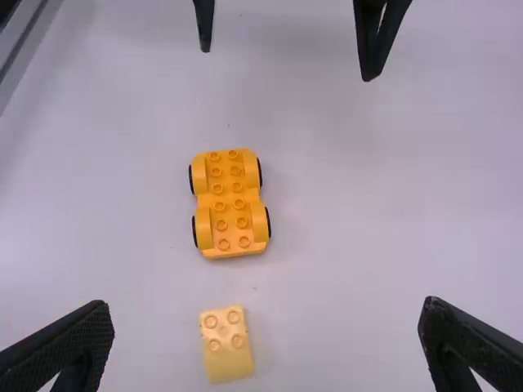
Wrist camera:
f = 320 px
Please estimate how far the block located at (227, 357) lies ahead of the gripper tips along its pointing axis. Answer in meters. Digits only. 0.080
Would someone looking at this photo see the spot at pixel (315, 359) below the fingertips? yes
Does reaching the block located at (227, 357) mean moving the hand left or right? left
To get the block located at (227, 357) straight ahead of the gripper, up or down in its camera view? down
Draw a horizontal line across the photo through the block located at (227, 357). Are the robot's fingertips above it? yes
